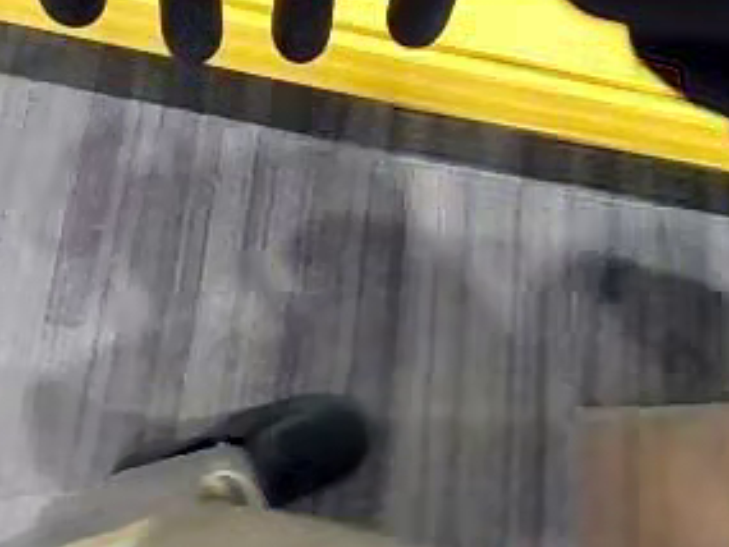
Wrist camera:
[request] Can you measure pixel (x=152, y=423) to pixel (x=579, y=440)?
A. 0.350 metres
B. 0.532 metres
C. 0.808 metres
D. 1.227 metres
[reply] A
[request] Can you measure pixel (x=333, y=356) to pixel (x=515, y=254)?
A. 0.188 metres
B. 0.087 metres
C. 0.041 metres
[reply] A
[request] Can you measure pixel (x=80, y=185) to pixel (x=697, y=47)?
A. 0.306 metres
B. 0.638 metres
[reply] B
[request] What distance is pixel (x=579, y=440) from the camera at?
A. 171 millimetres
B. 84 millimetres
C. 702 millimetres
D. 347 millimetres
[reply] C
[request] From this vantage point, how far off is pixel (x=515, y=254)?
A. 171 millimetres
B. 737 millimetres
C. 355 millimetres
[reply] B
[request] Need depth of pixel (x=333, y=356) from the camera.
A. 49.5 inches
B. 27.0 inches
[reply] B
